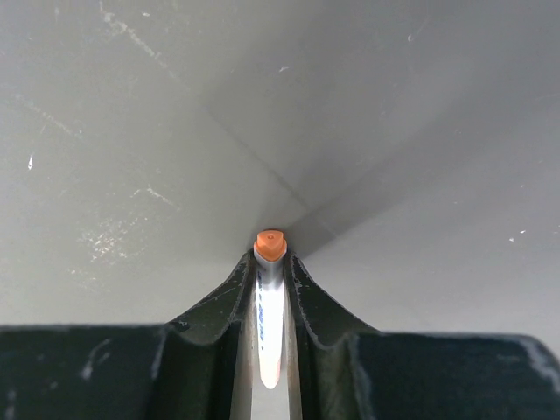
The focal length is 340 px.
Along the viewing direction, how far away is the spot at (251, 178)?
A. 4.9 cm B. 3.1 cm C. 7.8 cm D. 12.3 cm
D.
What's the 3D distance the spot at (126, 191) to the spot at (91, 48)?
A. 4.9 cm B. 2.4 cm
A.
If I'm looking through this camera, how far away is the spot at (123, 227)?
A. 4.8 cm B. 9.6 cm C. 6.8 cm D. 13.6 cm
D.
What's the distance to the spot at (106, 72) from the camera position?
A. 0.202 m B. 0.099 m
B.
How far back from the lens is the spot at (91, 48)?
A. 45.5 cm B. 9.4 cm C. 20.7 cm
B.
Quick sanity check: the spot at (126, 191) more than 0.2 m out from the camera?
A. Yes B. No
B.
